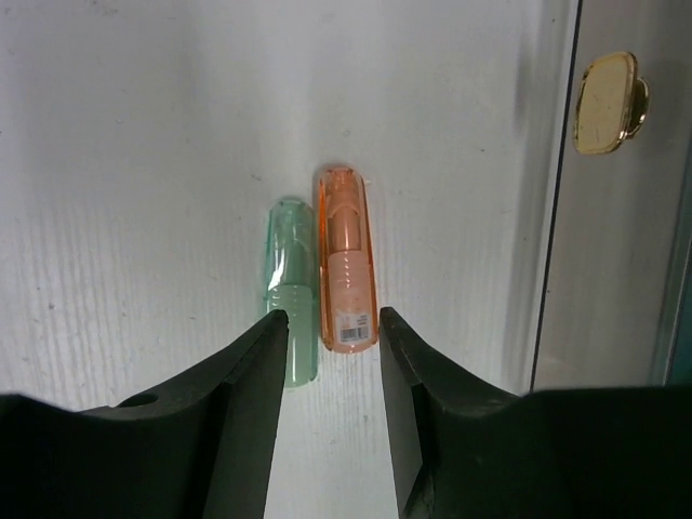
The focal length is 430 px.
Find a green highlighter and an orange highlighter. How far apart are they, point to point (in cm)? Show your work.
Green highlighter: pixel (292, 275), depth ≈ 19.0 cm
Orange highlighter: pixel (347, 276), depth ≈ 18.9 cm
Difference in the image plane ≈ 2.4 cm
Depth difference = 19.0 − 18.9 = 0.1 cm
Total distance = √(difference in the image plane² + depth difference²) = √(2.4² + 0.1²) = 2.4 cm
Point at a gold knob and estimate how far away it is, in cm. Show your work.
Pixel: (613, 94)
Opposite edges: (611, 54), (611, 151)
Apparent span = 151 − 54 = 97 px
Real span ≈ 3.7 cm
Depth = focal length × real span ÷ apparent span = 430 × 3.7 ÷ 97 = 16.4 cm
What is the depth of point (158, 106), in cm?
17.2
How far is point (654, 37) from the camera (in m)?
0.216
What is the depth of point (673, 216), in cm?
23.8
